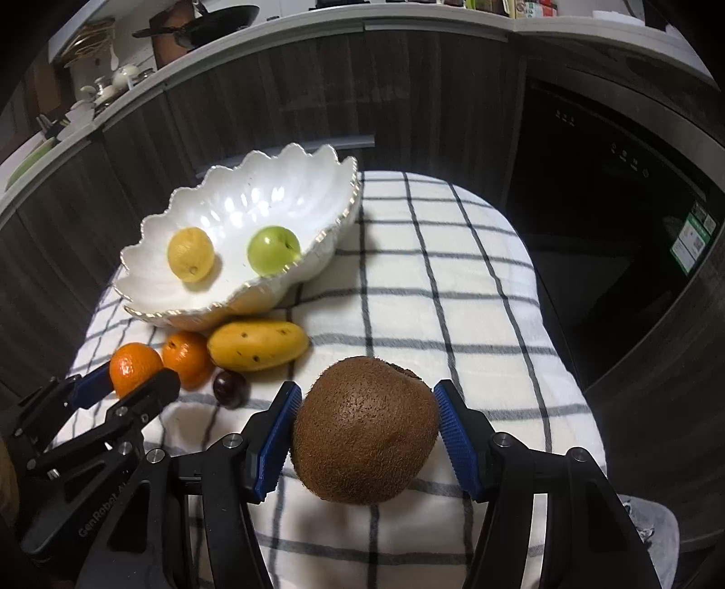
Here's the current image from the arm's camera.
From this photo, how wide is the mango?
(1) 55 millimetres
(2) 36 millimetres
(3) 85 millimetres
2
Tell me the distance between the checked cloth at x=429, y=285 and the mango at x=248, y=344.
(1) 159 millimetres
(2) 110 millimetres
1
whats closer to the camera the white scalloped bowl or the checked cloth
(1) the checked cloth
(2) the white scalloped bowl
1
